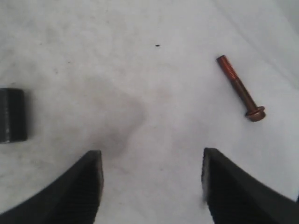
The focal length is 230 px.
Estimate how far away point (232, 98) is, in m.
0.235
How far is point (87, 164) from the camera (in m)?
0.098
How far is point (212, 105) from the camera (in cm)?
22.3
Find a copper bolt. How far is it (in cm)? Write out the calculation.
Pixel: (240, 88)
Endpoints: (217, 62), (260, 119)
Size in pixels = sqrt((260 - 217)^2 + (119 - 62)^2) = 71 px
True size ≈ 7.4 cm
Distance from the camera = focal length * true size / size in pixels = 230 * 7.4 / 71 = 24.0 cm
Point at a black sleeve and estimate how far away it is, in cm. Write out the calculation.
Pixel: (12, 114)
Endpoints: (14, 88), (14, 142)
Size in pixels = 142 - 88 = 54 px
True size ≈ 3.3 cm
Distance from the camera = focal length * true size / size in pixels = 230 * 3.3 / 54 = 14.1 cm
